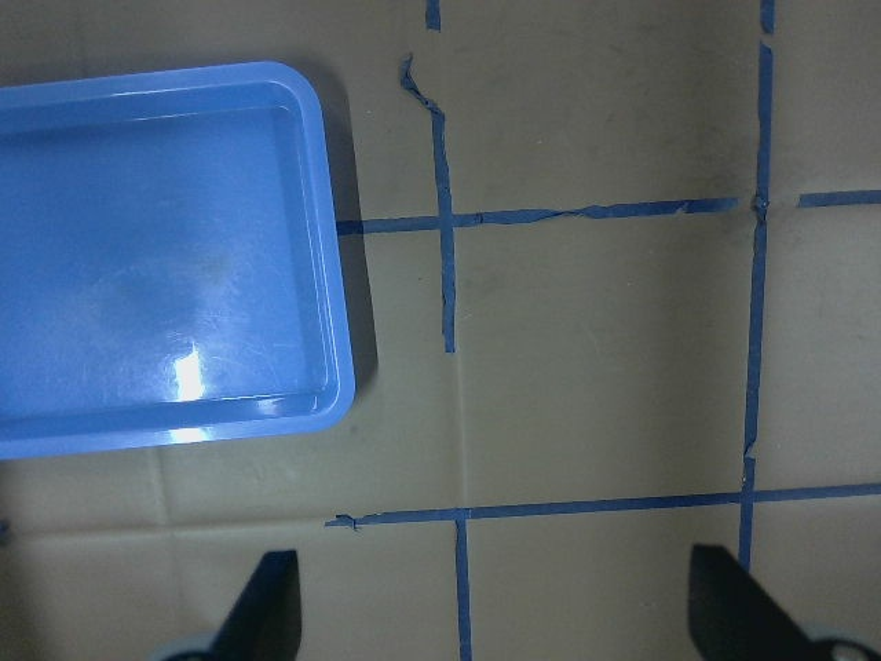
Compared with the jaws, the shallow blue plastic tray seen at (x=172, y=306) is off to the left.
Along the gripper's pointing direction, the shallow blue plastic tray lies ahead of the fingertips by 33.9 cm.
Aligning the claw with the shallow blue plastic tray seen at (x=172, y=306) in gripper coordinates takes 22.2 cm to the left and 3.9 cm up.
